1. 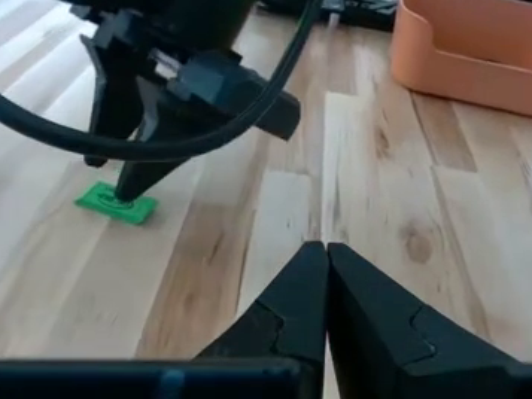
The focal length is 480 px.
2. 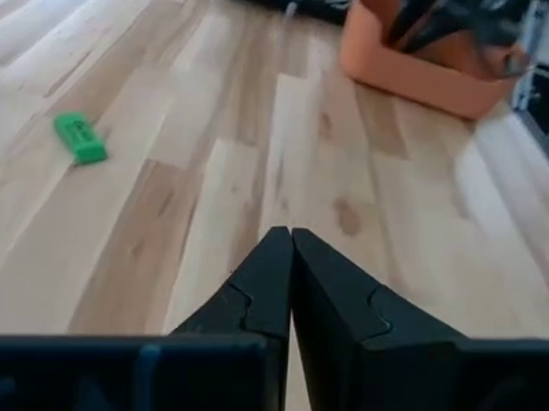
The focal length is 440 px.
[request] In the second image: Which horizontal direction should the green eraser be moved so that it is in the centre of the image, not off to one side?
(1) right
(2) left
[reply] 1
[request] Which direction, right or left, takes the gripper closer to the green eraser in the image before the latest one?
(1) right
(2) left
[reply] 2
